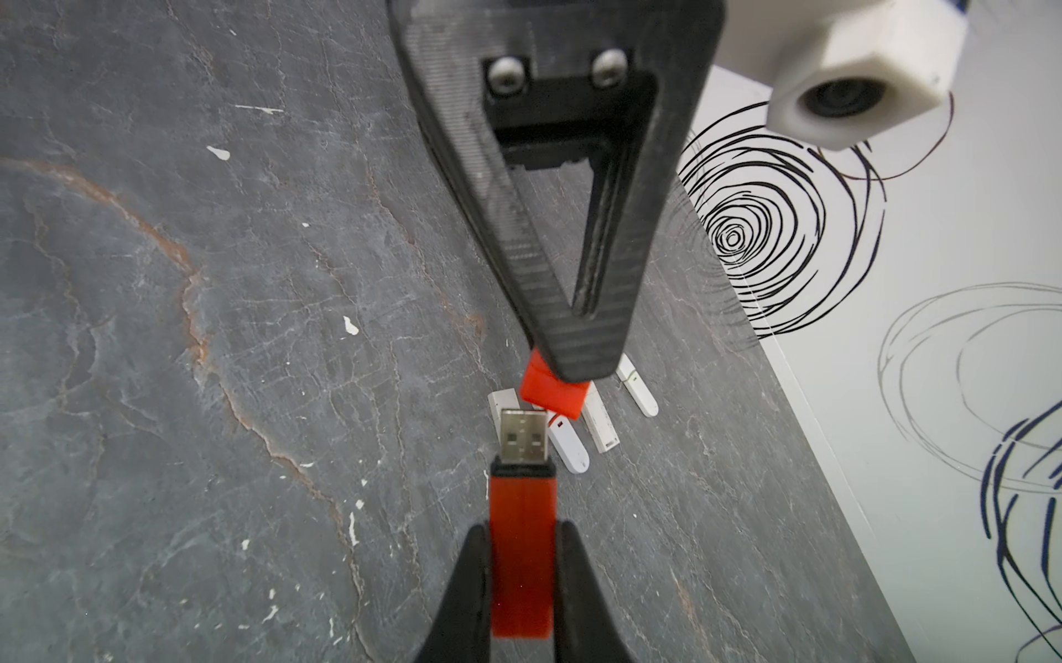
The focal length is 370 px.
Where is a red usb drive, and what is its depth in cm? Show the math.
Pixel: (521, 468)
Opposite edges: (489, 524), (555, 524)
Span in the image = 555 − 489 = 66 px
Real span ≈ 1.6 cm
Depth = focal length × real span / span in the image = 370 × 1.6 / 66 = 9.0 cm
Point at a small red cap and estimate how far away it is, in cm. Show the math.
Pixel: (547, 392)
Opposite edges: (525, 373), (585, 396)
Span in the image = √((585 − 525)² + (396 − 373)²) = 64 px
Real span ≈ 1.7 cm
Depth = focal length × real span / span in the image = 370 × 1.7 / 64 = 9.8 cm
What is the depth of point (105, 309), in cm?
15.8
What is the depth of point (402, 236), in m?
0.256
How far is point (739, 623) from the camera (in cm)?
28.7
